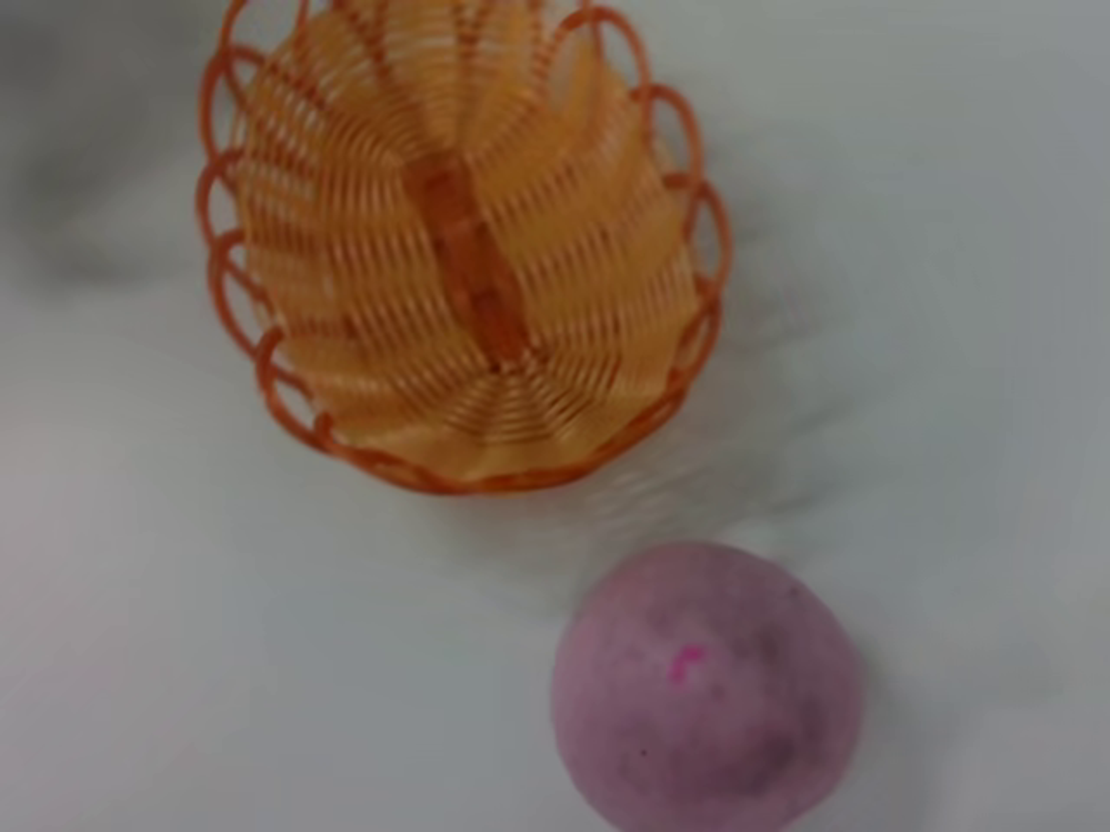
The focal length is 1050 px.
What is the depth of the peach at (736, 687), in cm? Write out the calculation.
True size ≈ 6.5 cm
Edge pixels: (552, 687), (862, 687)
Size in the image = 862 − 552 = 310 px
Depth = focal length × true size / size in the image = 1050 × 6.5 / 310 = 22.0 cm
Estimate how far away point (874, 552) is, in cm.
25.8
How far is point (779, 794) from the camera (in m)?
0.20
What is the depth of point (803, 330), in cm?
28.5
